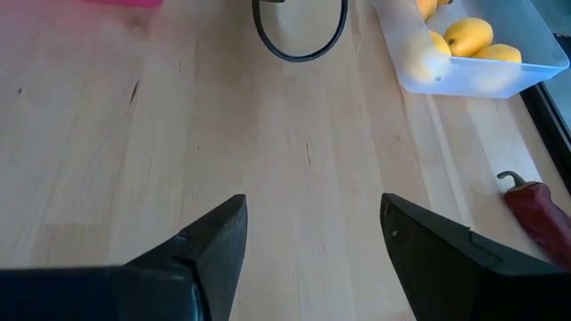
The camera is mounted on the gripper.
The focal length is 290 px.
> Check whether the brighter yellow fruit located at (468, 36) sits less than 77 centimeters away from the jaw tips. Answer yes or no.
yes
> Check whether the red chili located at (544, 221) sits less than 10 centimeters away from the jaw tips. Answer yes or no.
no
